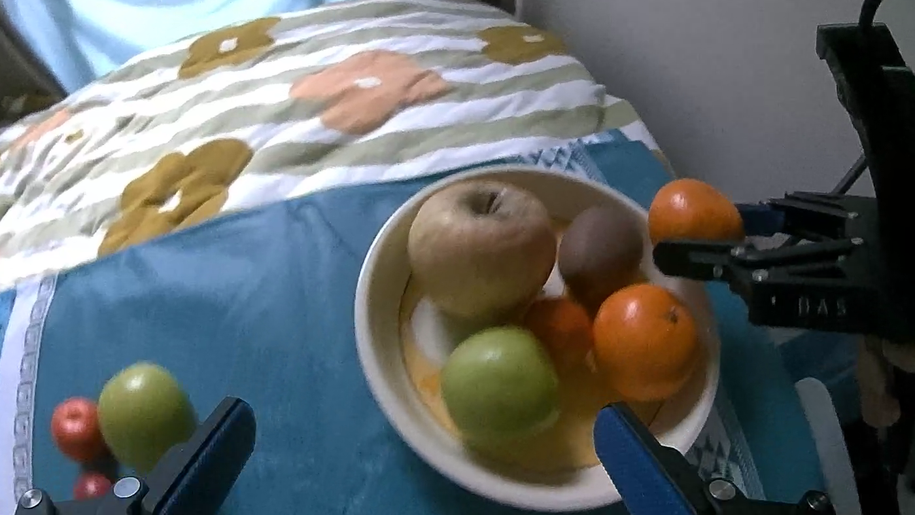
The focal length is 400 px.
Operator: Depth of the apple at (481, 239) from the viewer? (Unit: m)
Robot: About 0.168m.
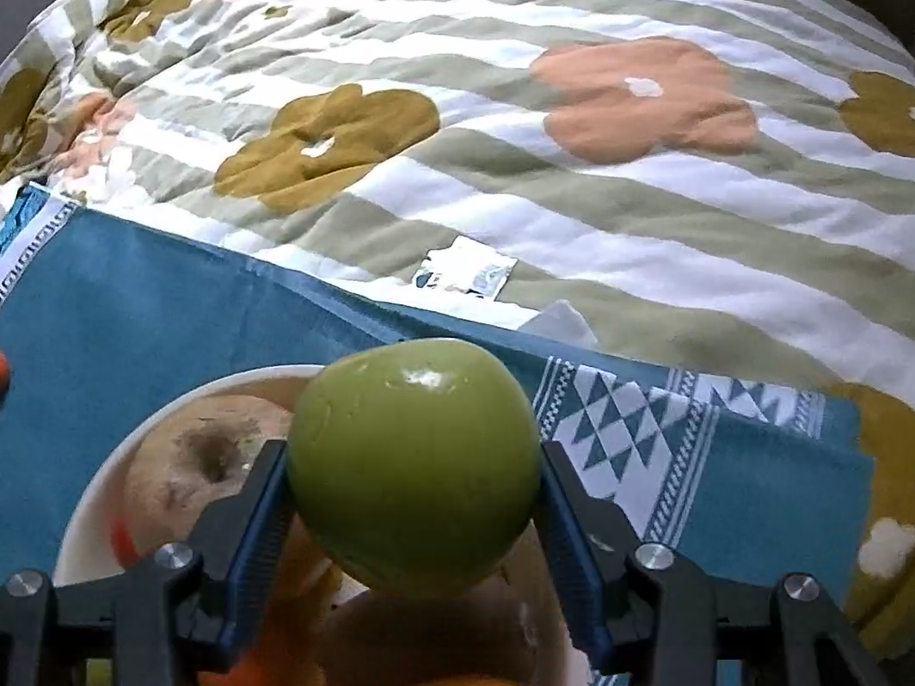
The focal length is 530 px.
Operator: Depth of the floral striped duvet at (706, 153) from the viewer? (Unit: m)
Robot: About 0.478m.
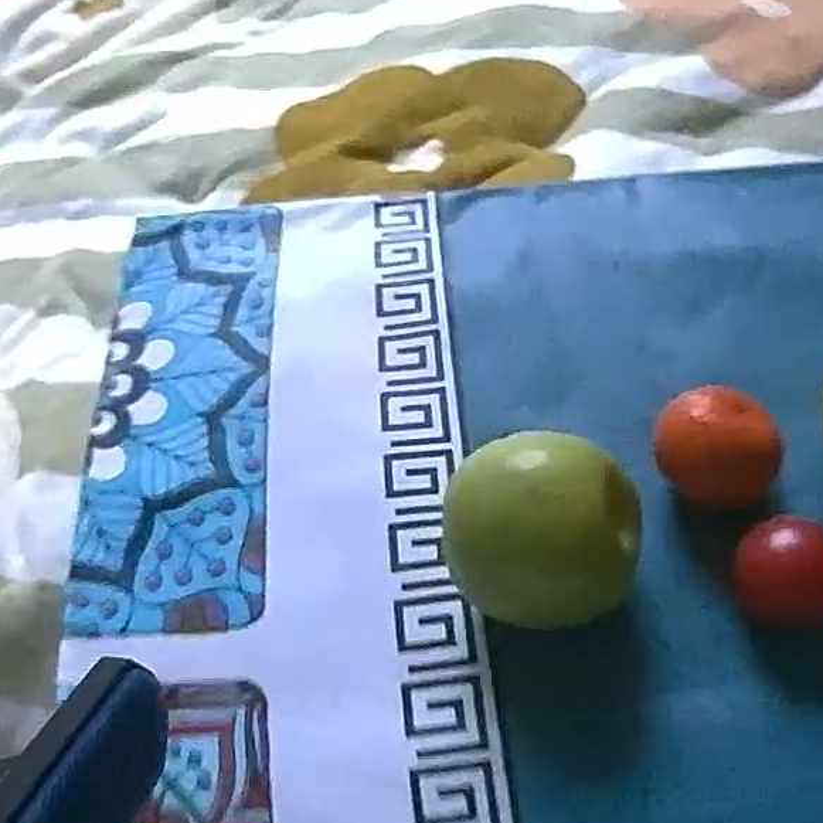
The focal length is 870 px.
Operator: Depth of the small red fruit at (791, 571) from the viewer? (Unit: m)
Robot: About 0.222m.
